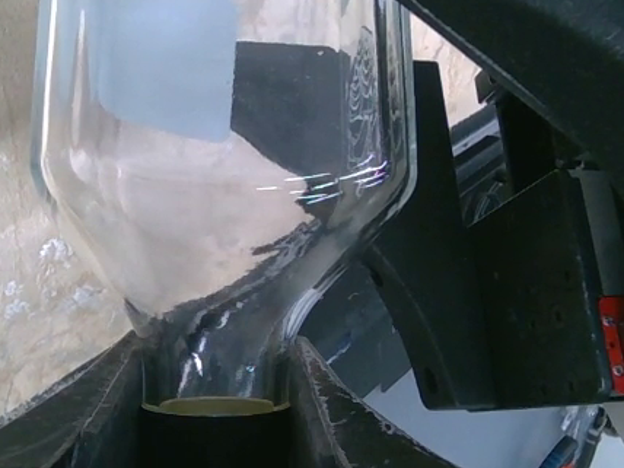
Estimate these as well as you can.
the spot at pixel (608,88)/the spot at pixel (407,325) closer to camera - the spot at pixel (608,88)
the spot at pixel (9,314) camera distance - 8.5 inches
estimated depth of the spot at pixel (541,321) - 5.9 inches
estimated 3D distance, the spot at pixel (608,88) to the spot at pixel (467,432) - 19.7 inches
